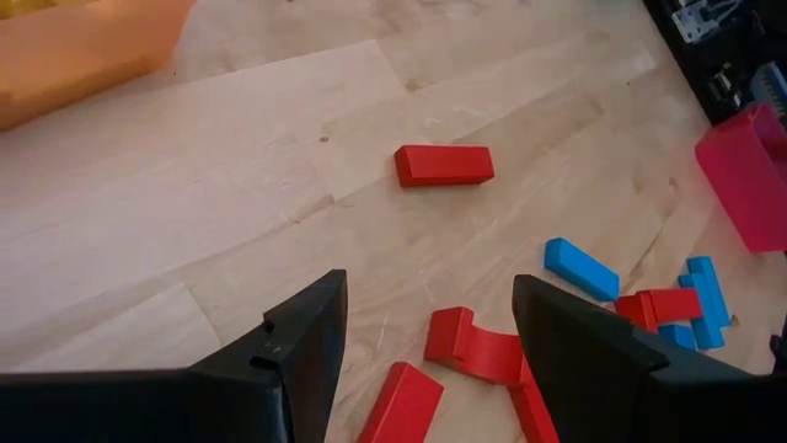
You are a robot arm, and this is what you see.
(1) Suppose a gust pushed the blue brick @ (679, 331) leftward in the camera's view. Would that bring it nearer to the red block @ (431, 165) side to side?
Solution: yes
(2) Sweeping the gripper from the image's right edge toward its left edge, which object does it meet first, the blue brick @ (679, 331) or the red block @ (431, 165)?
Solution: the blue brick
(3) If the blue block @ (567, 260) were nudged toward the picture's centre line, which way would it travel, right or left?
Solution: left
